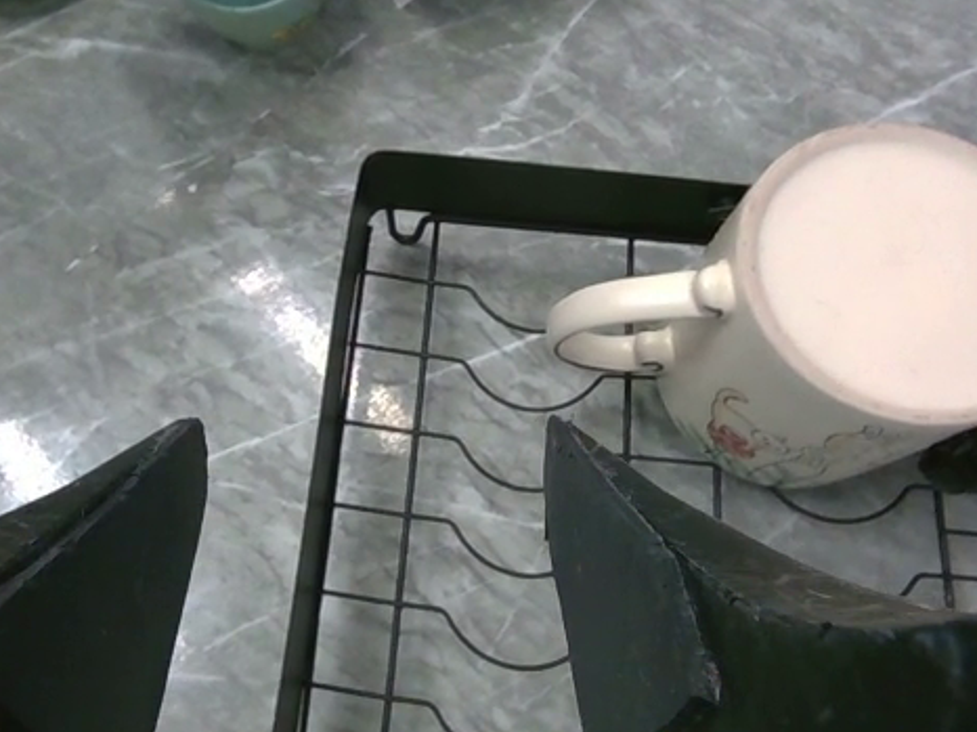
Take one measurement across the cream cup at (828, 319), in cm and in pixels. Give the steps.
Real span ≈ 9.7 cm
Edge pixels: (745, 193), (917, 454)
Span in the image = √((917 - 745)² + (454 - 193)²) = 313 px
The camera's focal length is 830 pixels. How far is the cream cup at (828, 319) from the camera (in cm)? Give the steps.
Distance = focal length · real span / span in the image = 830 · 9.7 / 313 = 25.7 cm
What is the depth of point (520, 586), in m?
0.352
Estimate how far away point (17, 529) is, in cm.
9.5
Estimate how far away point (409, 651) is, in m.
0.345
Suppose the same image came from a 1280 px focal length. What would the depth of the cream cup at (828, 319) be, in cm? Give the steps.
Distance = focal length · real span / span in the image = 1280 · 9.7 / 313 = 39.7 cm
